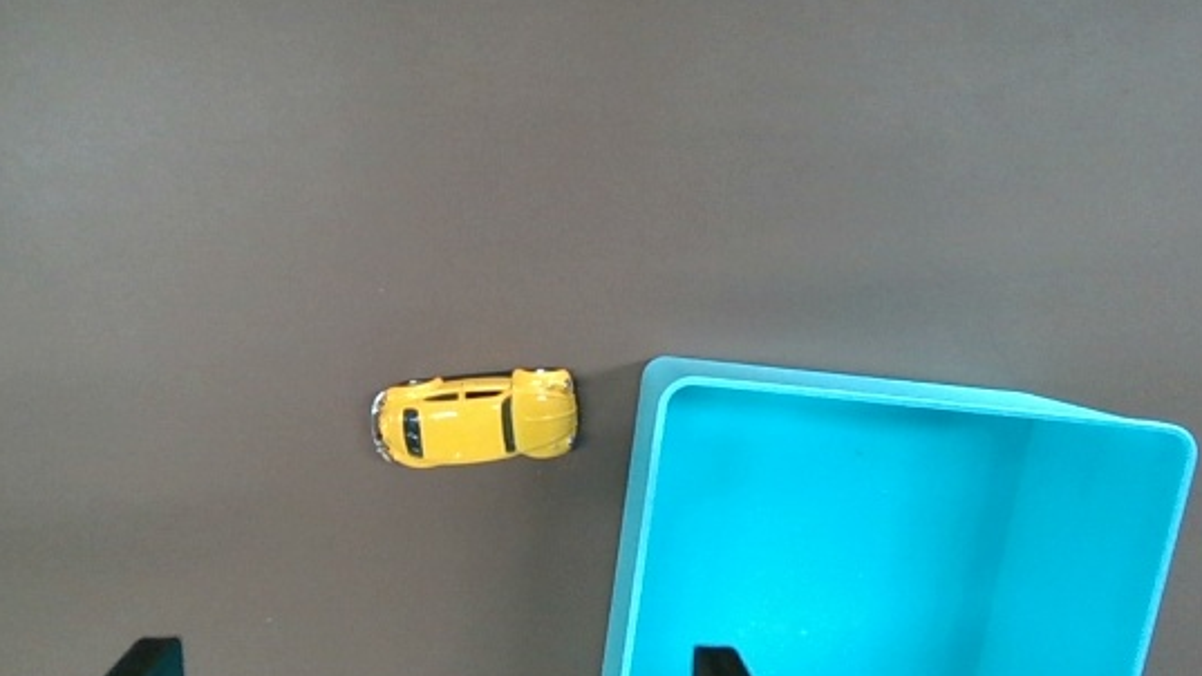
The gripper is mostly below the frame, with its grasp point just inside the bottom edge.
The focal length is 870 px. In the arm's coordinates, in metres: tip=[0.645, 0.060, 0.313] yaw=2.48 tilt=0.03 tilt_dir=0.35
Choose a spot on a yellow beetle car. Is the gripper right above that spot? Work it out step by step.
Yellow beetle car: pixel (475, 417)
Spot straight below the gripper: (486, 379)
Gap right in the picture ≈ -0.006 m
Gap up in the picture ≈ -0.017 m
Picture right, in the arm's axes = (cos(yaw), sin(yaw)) = (cos(2.48), sin(2.48)) = (-0.789, 0.614)
Picture up, in the arm's axes = (-sin(yaw), cos(yaw)) = (-0.614, -0.789)
Move = gap right * picture right + gap up * picture up = -0.006 * (-0.789, 0.614) + (-0.017) * (-0.614, -0.789) = (0.015, 0.010) m
New position = tip + move = (0.645, 0.060) + (0.015, 0.010) = (0.660, 0.070) m
Length of the move = sqrt(0.015^2 + 0.010^2) = 0.018 m
Lined up (within 0.02 m)? 0.018 < 0.02, so yes
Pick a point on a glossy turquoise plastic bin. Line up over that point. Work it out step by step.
Glossy turquoise plastic bin: pixel (932, 562)
Spot straight below the gripper: (486, 379)
Gap right in the picture ≈ 0.252 m
Gap up in the picture ≈ -0.114 m
Picture right, in the arm's axes = (cos(yaw), sin(yaw)) = (cos(2.48), sin(2.48)) = (-0.789, 0.614)
Picture up, in the arm's axes = (-sin(yaw), cos(yaw)) = (-0.614, -0.789)
Move = gap right * picture right + gap up * picture up = 0.252 * (-0.789, 0.614) + (-0.114) * (-0.614, -0.789) = (-0.129, 0.245) m
New position = tip + move = (0.645, 0.060) + (-0.129, 0.245) = (0.516, 0.305) m
Length of the move = sqrt((-0.129)^2 + 0.245^2) = 0.277 m
Already lined up (within 0.02 m)? 0.277 >= 0.02, so no
